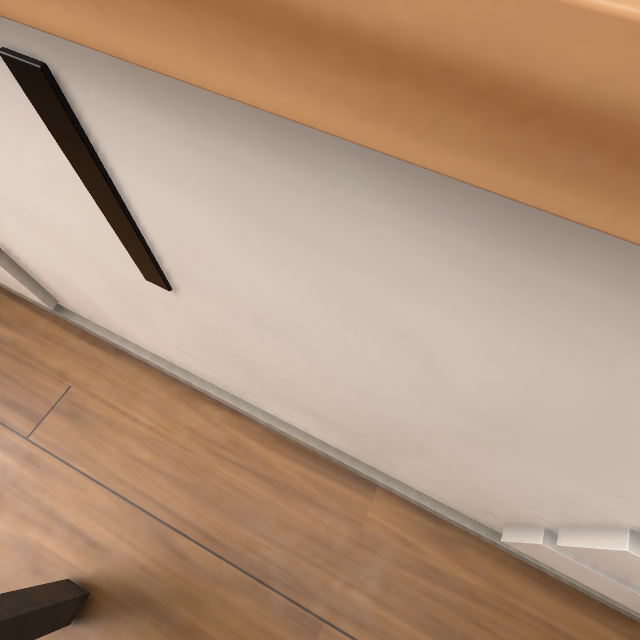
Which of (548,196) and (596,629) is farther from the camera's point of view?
(596,629)

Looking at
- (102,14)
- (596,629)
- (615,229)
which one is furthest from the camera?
(596,629)

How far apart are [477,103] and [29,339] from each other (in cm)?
120.1

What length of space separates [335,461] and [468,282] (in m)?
0.722

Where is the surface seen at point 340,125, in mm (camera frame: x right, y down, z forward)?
(6, -61, 123)

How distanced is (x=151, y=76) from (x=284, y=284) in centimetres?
18.1

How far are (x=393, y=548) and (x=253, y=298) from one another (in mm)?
677

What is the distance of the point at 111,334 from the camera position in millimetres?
963

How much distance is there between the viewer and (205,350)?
686 mm

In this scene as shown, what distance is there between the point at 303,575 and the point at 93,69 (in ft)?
2.849

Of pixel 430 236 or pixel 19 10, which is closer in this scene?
pixel 19 10

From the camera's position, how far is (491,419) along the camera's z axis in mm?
385

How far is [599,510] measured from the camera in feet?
1.467

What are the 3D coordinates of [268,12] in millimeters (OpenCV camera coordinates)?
(-14, -82, 105)

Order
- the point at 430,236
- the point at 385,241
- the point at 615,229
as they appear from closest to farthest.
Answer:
1. the point at 615,229
2. the point at 430,236
3. the point at 385,241

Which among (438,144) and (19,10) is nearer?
(438,144)

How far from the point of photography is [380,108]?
0.369 ft

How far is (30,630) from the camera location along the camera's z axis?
616 millimetres

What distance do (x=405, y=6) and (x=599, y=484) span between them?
0.463 metres

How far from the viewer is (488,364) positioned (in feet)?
1.009

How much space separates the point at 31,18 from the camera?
5.78 inches

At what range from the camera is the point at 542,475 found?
441 millimetres

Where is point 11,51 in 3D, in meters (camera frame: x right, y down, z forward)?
(-0.207, -0.180, 0.263)
